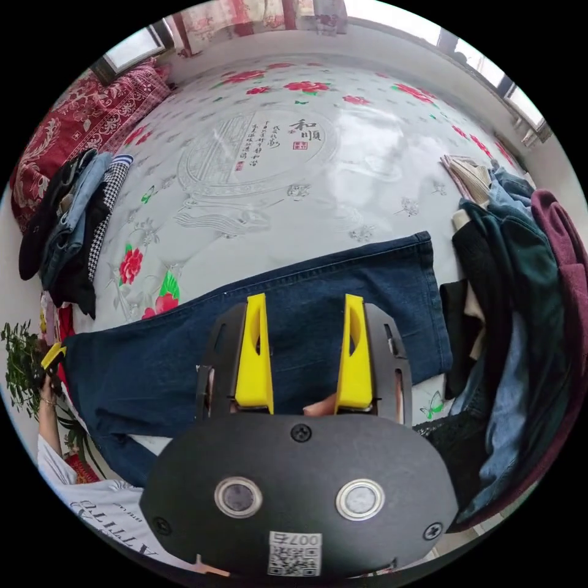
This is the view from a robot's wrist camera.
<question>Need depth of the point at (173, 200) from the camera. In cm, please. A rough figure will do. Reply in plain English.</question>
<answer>Looks like 26 centimeters.</answer>
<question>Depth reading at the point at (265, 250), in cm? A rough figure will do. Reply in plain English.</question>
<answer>Roughly 24 centimeters.</answer>
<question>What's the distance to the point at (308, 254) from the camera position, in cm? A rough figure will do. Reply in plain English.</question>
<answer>Roughly 23 centimeters.</answer>
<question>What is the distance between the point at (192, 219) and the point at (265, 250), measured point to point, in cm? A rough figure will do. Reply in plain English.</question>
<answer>16 centimeters or so.</answer>
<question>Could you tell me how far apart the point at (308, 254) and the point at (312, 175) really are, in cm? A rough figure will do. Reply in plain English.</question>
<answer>roughly 15 centimeters</answer>
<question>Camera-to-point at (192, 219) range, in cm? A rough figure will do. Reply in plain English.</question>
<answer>The depth is 25 centimeters.</answer>
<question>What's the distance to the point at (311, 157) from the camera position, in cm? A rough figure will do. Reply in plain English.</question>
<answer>I'd estimate 25 centimeters.</answer>
